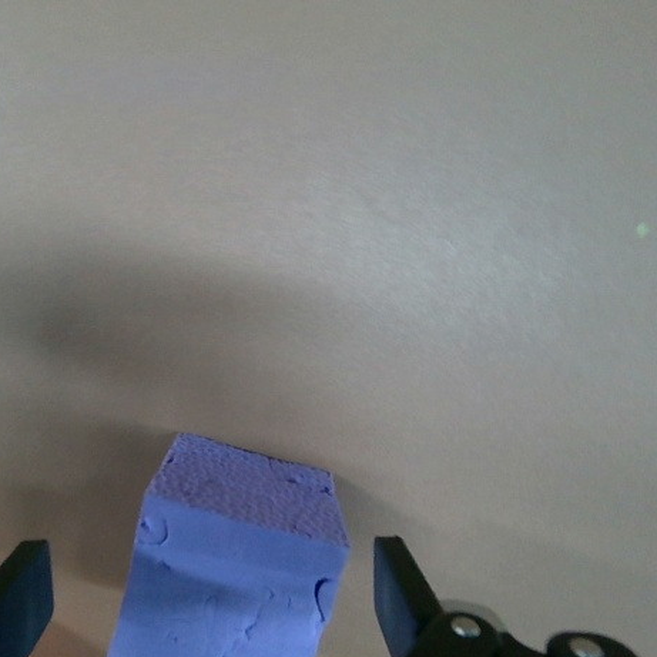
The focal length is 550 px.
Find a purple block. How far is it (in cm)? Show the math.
Position in the image: (241, 540)
Endpoints: (134, 555), (334, 601)
Apparent span = √((334 - 134)² + (601 - 555)²) = 205 px
Real span ≈ 5.6 cm
Distance from the camera = focal length · real span / apparent span = 550 · 5.6 / 205 = 15.0 cm
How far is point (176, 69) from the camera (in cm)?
19.1
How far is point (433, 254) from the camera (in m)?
0.195
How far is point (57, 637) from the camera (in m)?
0.222
